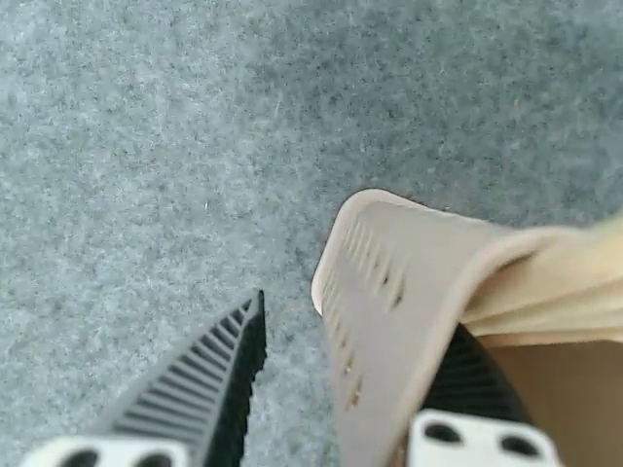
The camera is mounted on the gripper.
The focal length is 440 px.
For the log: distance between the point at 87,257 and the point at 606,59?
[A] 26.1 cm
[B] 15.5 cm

A

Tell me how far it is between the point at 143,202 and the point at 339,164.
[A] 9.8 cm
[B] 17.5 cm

A

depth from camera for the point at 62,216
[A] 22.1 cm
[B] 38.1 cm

A

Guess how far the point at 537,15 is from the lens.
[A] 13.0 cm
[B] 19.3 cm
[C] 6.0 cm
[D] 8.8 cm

B

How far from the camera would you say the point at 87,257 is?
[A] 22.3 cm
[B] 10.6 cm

A

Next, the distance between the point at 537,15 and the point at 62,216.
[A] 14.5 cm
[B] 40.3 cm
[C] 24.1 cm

C

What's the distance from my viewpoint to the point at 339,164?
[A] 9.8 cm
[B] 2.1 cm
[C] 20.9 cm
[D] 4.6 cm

C

